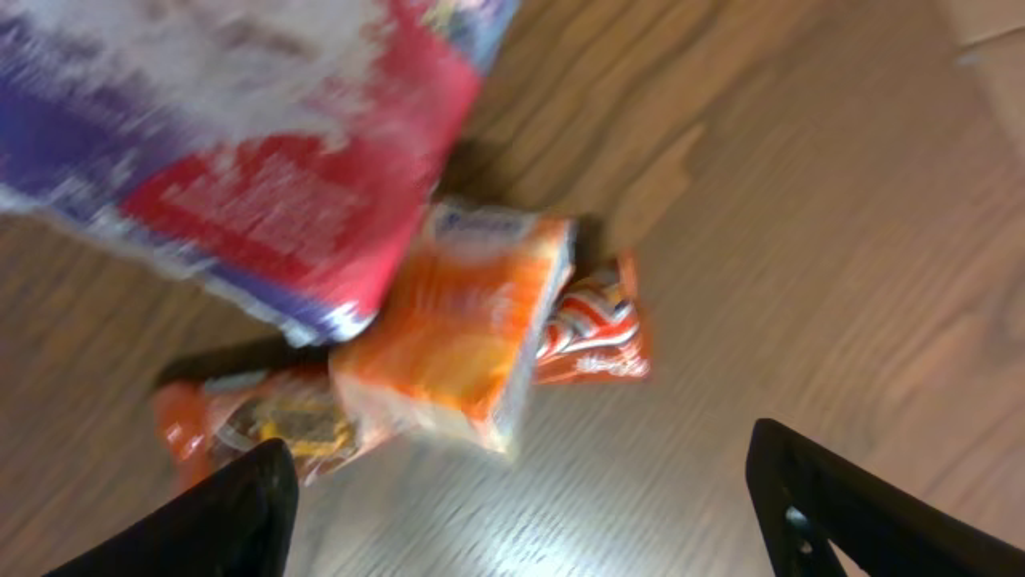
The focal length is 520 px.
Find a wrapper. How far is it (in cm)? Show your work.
Location: (221, 414)
Edge pixels: (165, 442), (356, 418)
Apparent span = √((356 − 165)² + (442 − 418)²) = 193 px
True span ≈ 6.4 cm
Distance from the camera = focal length × true span ÷ apparent span = 520 × 6.4 ÷ 193 = 17.2 cm
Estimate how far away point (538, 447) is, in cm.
21.9
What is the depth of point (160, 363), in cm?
17.5
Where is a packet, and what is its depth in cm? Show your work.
Location: (433, 374)
Edge pixels: (412, 426), (485, 209)
Apparent span = √((485 − 412)² + (426 − 209)²) = 229 px
True span ≈ 7.2 cm
Distance from the camera = focal length × true span ÷ apparent span = 520 × 7.2 ÷ 229 = 16.3 cm
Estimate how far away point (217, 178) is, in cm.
12.8
